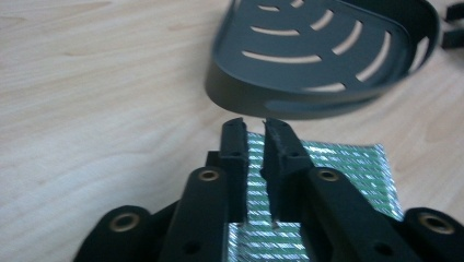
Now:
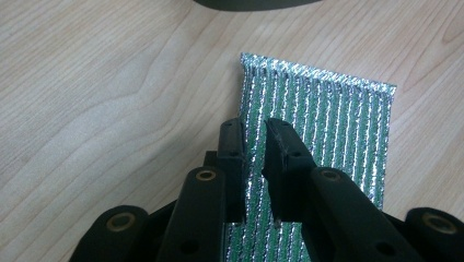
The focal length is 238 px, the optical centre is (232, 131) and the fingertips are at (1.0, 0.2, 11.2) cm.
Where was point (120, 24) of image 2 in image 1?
[155, 103]
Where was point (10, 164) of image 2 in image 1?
[26, 182]
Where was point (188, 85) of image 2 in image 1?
[191, 157]
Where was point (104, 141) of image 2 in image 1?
[111, 183]
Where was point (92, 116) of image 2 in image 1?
[109, 161]
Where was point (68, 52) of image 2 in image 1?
[109, 113]
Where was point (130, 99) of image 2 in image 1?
[144, 156]
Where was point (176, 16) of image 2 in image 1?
[195, 107]
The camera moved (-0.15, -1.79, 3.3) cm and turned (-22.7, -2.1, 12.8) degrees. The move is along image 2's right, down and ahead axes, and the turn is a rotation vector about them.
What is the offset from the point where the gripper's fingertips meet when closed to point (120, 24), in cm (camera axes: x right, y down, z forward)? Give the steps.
Same point in image 1: (155, 103)
Lens distortion: small
Without the rotation = (155, 103) rotated by (22.7, 2.1, -12.8) degrees = (140, 19)
Disparity in x = 140 - 120 = 20 px
Pixels from centre = 140 - 232 = -92 px
Depth = (focal length * move right - pixels from centre * move ahead) / disparity = (238 * (-0.15) - (-92) * 3.3) / 20 = (-35.7 - (-303.6)) / 20 = 267.9 / 20 = 13.4 cm
Right of the camera = (x - centre x) * depth / focal length = (120 - 232) * 13.4 / 238 = -6.3 cm
Down from the camera = (y - centre y) * depth / focal length = (24 - 131) * 13.4 / 238 = -6.0 cm
From the fingertips = (right, down, depth) - fingertips = (-6.3, -6.0, 13.4) - (1.0, 0.2, 11.2) = (-7.3, -6.2, 2.2) cm
Would the fingertips close on that exact spot? no
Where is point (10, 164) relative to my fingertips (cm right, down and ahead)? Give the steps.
Same point in image 1: (26, 182)
Lens distortion: small
Without the rotation = (26, 182) rotated by (22.7, 2.1, -12.8) degrees = (53, 128)
Disparity in x = 53 - 10 = 43 px
Pixels from centre = 53 - 232 = -179 px
Depth = (focal length * move right - pixels from centre * move ahead) / disparity = (238 * (-0.15) - (-179) * 3.3) / 43 = (-35.7 - (-590.7)) / 43 = 555 / 43 = 12.9 cm
Right of the camera = (x - centre x) * depth / focal length = (10 - 232) * 12.9 / 238 = -12.0 cm
Down from the camera = (y - centre y) * depth / focal length = (164 - 131) * 12.9 / 238 = 1.8 cm
From the fingertips = (right, down, depth) - fingertips = (-12.0, 1.8, 12.9) - (1.0, 0.2, 11.2) = (-13.0, 1.6, 1.7) cm
Would the fingertips close on that exact spot? no
